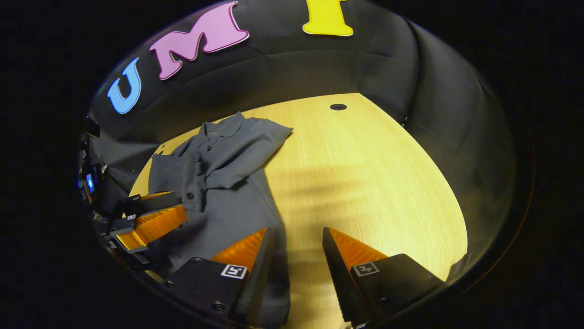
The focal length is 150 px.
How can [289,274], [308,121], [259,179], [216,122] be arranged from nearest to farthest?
[289,274] < [259,179] < [308,121] < [216,122]

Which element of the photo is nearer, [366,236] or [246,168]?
[366,236]

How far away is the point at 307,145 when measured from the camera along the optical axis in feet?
1.01

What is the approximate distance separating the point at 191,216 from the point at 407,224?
37.1cm

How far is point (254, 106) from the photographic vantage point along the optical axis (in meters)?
0.52

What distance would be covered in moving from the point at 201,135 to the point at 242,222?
1.502ft

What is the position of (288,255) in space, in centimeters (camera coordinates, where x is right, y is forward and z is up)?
(-0.6, 16.2, -13.1)

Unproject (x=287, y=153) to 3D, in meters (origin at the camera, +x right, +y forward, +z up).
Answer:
(-0.011, 0.303, 0.034)

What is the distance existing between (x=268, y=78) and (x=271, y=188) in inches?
16.81

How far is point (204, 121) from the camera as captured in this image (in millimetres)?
541

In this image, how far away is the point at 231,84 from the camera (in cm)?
40.5

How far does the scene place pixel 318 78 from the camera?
0.43 metres

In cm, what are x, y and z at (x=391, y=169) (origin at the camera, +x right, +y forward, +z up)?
(17.4, 21.6, -0.2)

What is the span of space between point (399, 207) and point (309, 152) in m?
0.20

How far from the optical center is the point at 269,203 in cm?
21.5

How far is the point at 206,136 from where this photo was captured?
476 millimetres

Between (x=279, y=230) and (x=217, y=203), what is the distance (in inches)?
5.28

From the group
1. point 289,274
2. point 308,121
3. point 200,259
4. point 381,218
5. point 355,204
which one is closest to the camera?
point 200,259

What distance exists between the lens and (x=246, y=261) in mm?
78

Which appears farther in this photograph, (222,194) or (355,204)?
(222,194)

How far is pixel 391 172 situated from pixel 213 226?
32.4 centimetres

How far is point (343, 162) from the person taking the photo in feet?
0.83
